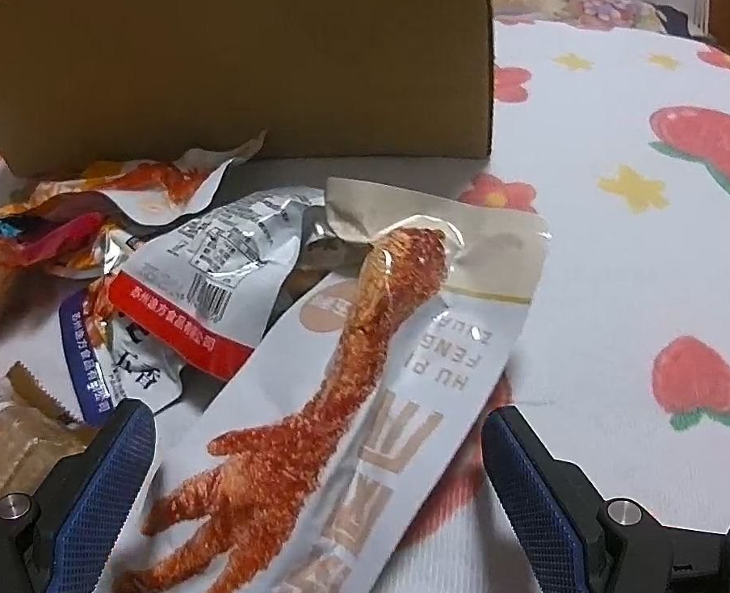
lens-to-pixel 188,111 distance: 213 millimeters.
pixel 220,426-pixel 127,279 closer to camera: Pixel 220,426.
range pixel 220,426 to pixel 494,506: 77 millimeters.
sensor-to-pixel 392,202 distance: 145 millimeters.
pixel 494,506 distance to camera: 123 millimeters.
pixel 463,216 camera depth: 142 millimeters.
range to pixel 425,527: 122 millimeters.
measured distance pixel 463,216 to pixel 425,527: 88 millimeters.
